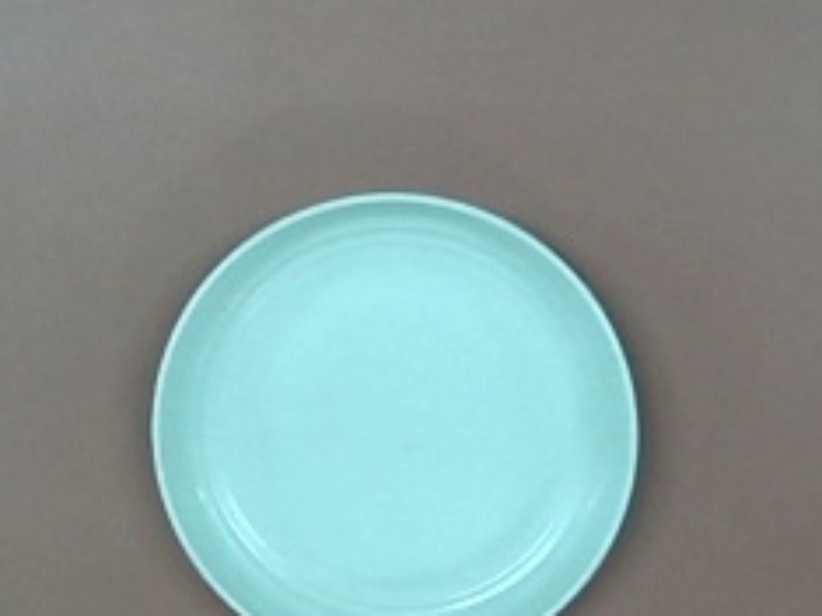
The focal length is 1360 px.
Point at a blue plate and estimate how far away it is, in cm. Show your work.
Pixel: (390, 393)
Opposite edges: (155, 432), (638, 432)
Span in pixels = 638 - 155 = 483 px
Actual span ~ 19.9 cm
Depth = focal length * actual span / span in pixels = 1360 * 19.9 / 483 = 56.0 cm
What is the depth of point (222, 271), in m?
0.540
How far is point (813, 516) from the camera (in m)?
0.579
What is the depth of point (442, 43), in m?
0.548
